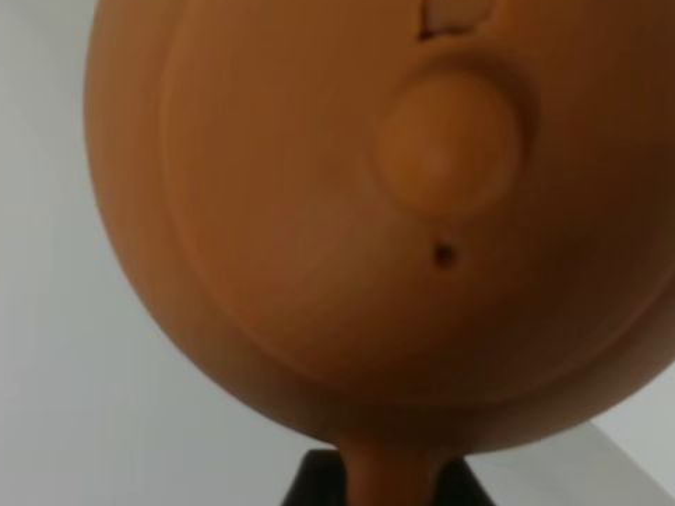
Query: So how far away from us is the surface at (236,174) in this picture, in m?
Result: About 0.088 metres.
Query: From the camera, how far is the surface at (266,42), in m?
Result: 0.084 metres, roughly.
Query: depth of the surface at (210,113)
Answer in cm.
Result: Roughly 8.7 centimetres from the viewpoint.
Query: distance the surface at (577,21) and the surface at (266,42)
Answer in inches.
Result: It's about 1.2 inches.
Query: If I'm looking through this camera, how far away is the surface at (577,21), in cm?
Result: It's roughly 8.1 centimetres from the lens.
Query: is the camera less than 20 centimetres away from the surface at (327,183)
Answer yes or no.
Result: Yes.
